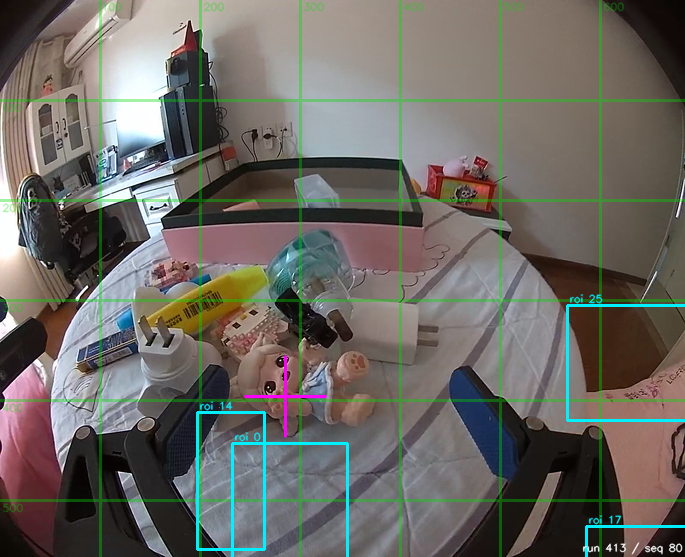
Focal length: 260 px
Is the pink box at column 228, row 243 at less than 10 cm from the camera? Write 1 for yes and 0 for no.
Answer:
0
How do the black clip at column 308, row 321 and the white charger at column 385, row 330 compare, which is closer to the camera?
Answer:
black clip
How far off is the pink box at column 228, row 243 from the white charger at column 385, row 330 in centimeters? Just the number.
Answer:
18.2
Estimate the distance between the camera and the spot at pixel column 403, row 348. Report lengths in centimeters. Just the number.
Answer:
15.6
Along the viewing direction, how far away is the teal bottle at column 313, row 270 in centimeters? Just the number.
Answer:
18.9
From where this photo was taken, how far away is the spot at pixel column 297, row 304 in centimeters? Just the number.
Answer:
11.6
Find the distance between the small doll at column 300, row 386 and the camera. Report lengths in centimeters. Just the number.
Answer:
12.9
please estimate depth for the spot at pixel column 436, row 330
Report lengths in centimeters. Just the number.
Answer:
17.8
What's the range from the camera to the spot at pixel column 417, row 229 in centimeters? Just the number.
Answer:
21.6
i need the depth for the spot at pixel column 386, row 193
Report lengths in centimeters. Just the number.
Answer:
40.4
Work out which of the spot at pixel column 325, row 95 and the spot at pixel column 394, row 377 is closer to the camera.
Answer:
spot at pixel column 394, row 377
